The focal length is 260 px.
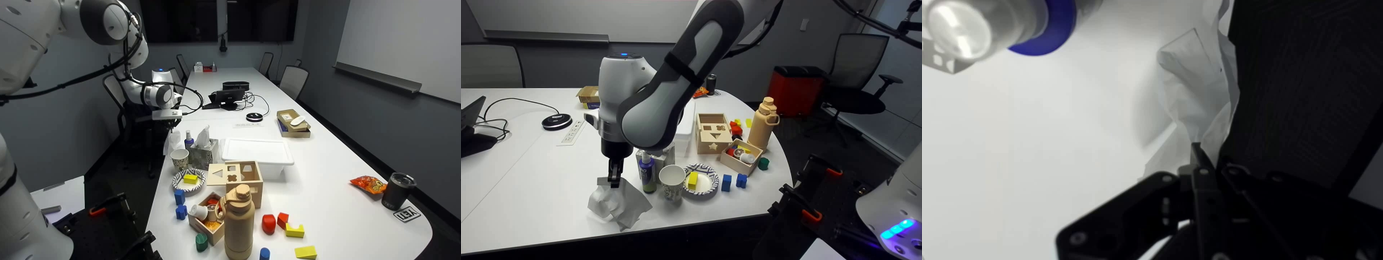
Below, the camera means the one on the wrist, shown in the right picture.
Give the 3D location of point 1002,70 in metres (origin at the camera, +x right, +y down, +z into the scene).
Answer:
(-0.155, -0.061, 0.270)

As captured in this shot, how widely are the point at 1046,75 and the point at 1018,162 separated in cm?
12.3

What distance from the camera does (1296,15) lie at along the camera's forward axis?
101.2 centimetres

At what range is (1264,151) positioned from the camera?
1.33 meters

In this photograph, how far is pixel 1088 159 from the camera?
0.32 metres

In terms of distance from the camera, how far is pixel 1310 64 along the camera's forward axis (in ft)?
3.64

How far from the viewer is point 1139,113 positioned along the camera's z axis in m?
0.29

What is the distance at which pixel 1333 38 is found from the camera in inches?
41.67

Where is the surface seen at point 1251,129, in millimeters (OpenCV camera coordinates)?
(461, -11, 1259)

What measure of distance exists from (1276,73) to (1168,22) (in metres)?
1.03

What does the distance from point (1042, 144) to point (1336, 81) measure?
1.27 meters

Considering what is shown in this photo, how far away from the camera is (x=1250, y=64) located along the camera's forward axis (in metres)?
1.10

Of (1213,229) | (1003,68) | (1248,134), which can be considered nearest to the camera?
(1213,229)

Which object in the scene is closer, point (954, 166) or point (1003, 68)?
point (1003, 68)

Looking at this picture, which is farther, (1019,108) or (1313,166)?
(1313,166)

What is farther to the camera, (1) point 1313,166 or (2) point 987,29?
(1) point 1313,166

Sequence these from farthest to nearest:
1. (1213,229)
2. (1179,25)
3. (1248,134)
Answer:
1. (1248,134)
2. (1179,25)
3. (1213,229)

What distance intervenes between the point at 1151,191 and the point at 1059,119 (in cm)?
21.6

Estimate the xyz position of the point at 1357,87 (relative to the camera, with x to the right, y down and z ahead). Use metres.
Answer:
(0.895, -0.194, 1.167)

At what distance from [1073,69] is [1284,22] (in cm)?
102.2

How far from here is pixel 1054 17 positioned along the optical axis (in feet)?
0.43

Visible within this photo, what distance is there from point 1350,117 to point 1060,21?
147.6cm

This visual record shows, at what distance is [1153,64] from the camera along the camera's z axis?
26.1 cm
